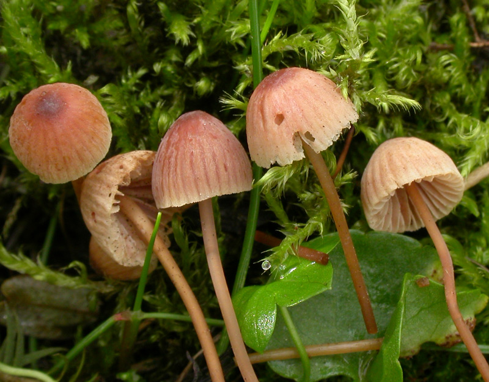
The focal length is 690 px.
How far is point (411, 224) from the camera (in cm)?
11.6
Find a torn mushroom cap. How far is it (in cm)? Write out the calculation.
Position in the image: (107, 206)
Edges: (118, 262), (121, 154)
Size in the image = √((121 − 118)² + (262 − 154)²) = 108 px
Actual size ≈ 1.7 cm
Depth = focal length × actual size ÷ size in the image = 690 × 1.7 ÷ 108 = 10.9 cm
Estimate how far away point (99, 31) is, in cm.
12.1
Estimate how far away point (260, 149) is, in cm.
9.7
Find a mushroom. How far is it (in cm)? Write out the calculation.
Position in the image: (301, 134)
Edges: (277, 71), (376, 330)
Size in the image = √((376 − 277)² + (330 − 71)²) = 277 px
Actual size ≈ 3.9 cm
Depth = focal length × actual size ÷ size in the image = 690 × 3.9 ÷ 277 = 9.7 cm
